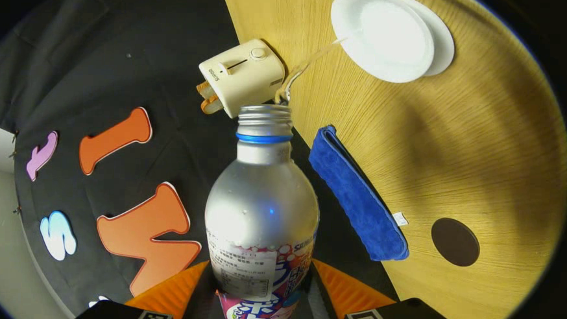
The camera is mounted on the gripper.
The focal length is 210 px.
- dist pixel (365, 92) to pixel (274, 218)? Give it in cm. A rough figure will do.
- About 27cm.
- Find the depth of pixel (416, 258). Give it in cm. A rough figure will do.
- About 34cm.
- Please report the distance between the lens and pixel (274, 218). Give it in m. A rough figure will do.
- About 0.08m.
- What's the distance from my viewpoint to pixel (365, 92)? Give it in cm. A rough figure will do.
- About 28cm.
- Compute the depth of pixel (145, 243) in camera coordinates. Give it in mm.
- About 480mm.
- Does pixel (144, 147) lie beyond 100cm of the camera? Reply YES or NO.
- NO.
